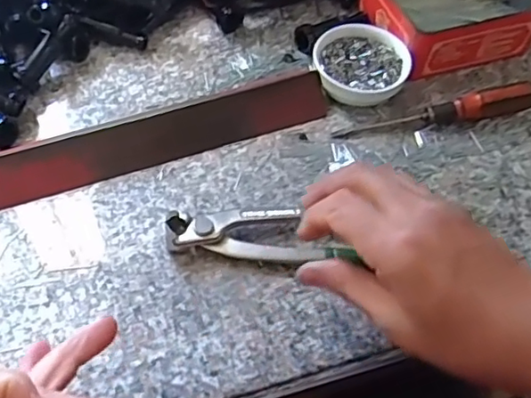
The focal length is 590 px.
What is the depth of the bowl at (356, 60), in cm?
45.6
